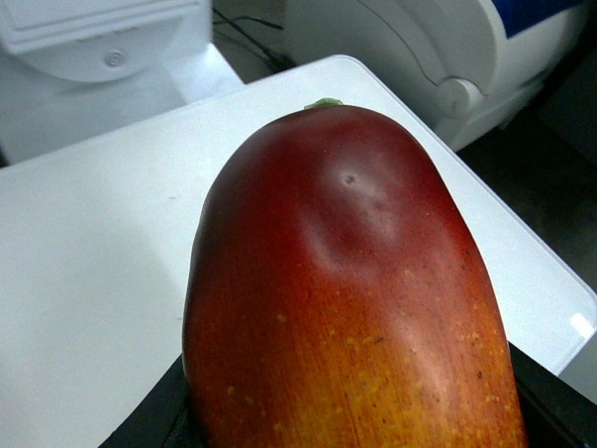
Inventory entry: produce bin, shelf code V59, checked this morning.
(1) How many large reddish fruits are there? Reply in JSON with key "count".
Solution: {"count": 1}
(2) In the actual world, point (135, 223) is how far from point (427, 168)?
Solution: 21.3 cm
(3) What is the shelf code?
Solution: V59
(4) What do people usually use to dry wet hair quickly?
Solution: A hair dryer
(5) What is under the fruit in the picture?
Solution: A flat white surface
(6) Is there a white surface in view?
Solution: Yes, there is a white surface in view.
